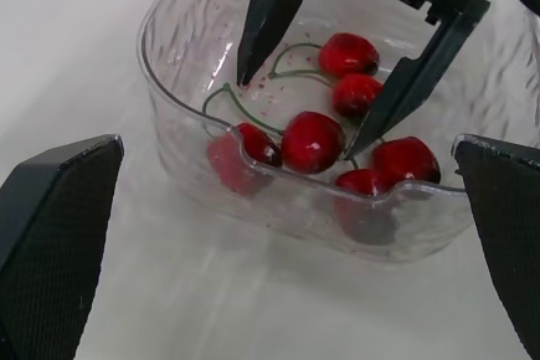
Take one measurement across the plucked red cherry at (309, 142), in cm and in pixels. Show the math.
Real size ≈ 2.9 cm
Edges: (282, 142), (344, 142)
Apparent size = 344 - 282 = 62 px
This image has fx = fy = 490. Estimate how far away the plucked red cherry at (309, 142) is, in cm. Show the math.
Distance from the camera = focal length * real size / apparent size = 490 * 2.9 / 62 = 22.9 cm
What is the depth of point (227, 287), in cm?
19.3
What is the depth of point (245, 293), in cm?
19.2
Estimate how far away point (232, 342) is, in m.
0.181
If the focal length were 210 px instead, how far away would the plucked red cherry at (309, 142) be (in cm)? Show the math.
Distance from the camera = focal length * real size / apparent size = 210 * 2.9 / 62 = 9.8 cm
